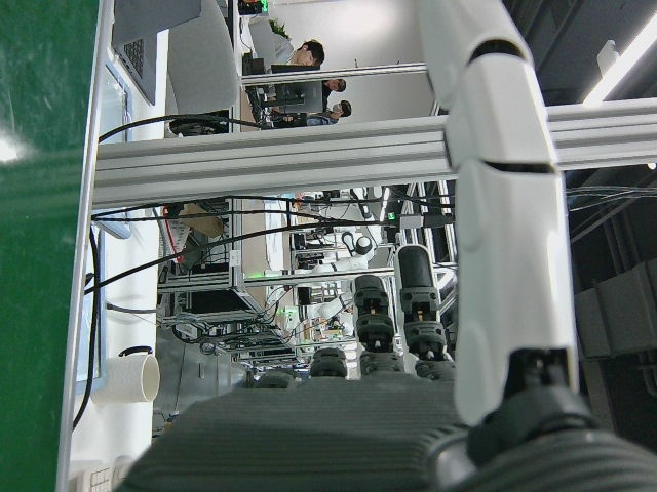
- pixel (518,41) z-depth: 84 millimeters
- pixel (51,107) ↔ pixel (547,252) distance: 315 millimeters
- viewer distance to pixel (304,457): 77 millimeters
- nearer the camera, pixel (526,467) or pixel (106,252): pixel (526,467)
